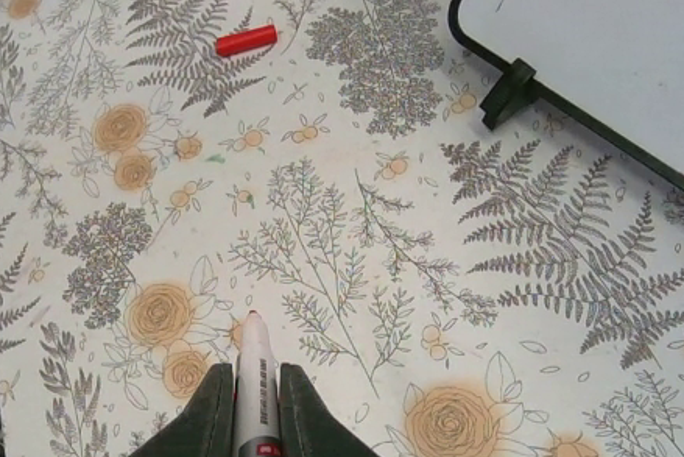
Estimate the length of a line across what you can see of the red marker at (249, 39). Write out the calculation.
Real size ≈ 4.2 cm
Opposite edges: (215, 48), (276, 33)
Size in the image = √((276 - 215)² + (48 - 33)²) = 63 px
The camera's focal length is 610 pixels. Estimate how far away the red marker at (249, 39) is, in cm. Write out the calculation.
Distance from the camera = focal length · real size / size in the image = 610 · 4.2 / 63 = 40.7 cm
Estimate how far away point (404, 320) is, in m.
0.321
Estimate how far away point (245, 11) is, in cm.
43.6
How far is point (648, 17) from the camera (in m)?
0.292
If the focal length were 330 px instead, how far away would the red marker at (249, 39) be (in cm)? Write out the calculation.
Distance from the camera = focal length · real size / size in the image = 330 · 4.2 / 63 = 22.0 cm
